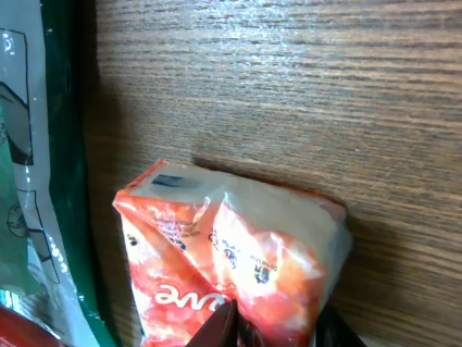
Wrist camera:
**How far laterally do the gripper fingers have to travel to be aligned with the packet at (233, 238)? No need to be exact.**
0.01 meters left, more or less.

